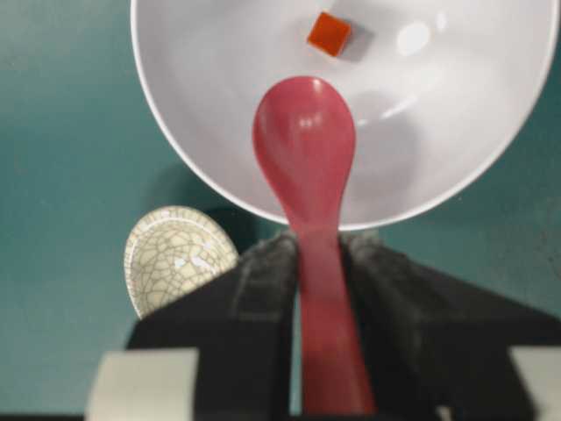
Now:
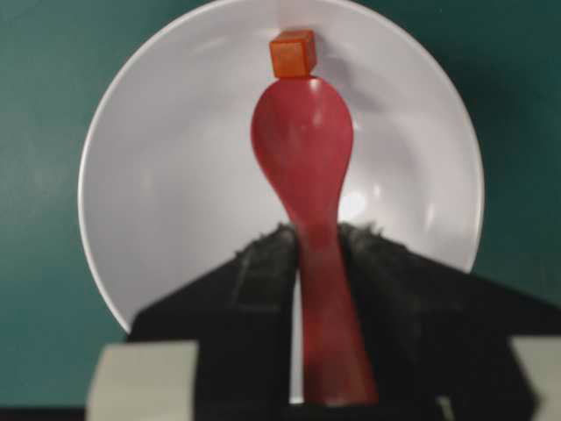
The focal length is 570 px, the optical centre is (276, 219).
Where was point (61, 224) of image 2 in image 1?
[106, 43]
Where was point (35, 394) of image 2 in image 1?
[79, 209]
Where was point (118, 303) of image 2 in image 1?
[168, 123]
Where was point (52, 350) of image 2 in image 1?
[95, 169]
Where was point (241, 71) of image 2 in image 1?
out of view
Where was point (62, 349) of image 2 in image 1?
[105, 169]
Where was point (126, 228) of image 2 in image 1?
[176, 48]
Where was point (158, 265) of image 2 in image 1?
[206, 90]
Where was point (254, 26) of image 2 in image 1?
out of view
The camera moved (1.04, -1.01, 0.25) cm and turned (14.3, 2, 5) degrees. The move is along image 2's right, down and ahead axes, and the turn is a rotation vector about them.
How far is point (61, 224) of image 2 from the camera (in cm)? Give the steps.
In image 1: (106, 43)
Lens distortion: small
Corrected for the turn = (106, 43) rotated by (-14.3, -2, -5) degrees = (83, 205)
Parallax in x = 83 - 61 = 22 px
Pixels from centre = 83 - 276 = -193 px
Depth = (focal length * move right - pixels from centre * move ahead) / parallax = (570 * 1.04 - (-193) * 0.25) / 22 = (592.8 - (-48.25)) / 22 = 641.05 / 22 = 29.1 cm
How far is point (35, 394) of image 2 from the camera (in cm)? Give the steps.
In image 1: (79, 209)
Lens distortion: small
Corrected for the turn = (79, 209) rotated by (-14.3, -2, -5) degrees = (56, 374)
Parallax in x = 56 - 35 = 21 px
Pixels from centre = 56 - 276 = -220 px
Depth = (focal length * move right - pixels from centre * move ahead) / parallax = (570 * 1.04 - (-220) * 0.25) / 21 = (592.8 - (-55)) / 21 = 647.8 / 21 = 30.8 cm
